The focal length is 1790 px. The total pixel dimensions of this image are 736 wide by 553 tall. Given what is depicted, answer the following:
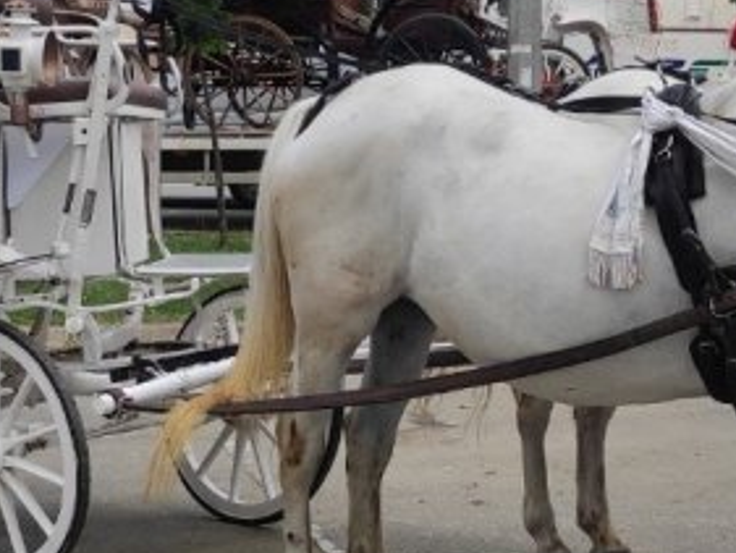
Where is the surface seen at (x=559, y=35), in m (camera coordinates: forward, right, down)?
(19.81, 2.13, -2.68)

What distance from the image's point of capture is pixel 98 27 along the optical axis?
6249mm

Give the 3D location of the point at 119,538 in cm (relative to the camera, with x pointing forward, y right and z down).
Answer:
(668, -91, 96)

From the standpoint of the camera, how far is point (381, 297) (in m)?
5.31

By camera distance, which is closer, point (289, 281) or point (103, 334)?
point (289, 281)

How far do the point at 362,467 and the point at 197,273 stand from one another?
4.13 feet

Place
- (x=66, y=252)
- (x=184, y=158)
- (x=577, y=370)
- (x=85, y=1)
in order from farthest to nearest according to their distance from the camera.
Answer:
(x=184, y=158) → (x=85, y=1) → (x=66, y=252) → (x=577, y=370)

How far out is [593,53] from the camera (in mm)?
20347

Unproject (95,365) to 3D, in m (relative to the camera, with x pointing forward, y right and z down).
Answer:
(6.23, -0.94, 0.31)

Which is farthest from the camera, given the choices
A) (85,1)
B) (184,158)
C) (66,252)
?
(184,158)

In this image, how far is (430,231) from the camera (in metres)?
5.11

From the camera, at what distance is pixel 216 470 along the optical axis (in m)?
7.12

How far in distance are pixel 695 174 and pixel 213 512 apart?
287 centimetres

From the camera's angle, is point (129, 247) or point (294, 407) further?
point (129, 247)

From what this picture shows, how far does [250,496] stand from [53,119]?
169cm

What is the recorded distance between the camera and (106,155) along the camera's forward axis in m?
6.35

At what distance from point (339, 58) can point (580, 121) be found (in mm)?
10057

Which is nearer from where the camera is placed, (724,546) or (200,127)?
(724,546)

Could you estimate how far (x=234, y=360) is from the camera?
226 inches

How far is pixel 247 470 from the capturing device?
22.8 ft

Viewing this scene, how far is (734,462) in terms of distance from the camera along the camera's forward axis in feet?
25.7

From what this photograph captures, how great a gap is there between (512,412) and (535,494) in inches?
117

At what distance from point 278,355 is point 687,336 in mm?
1406
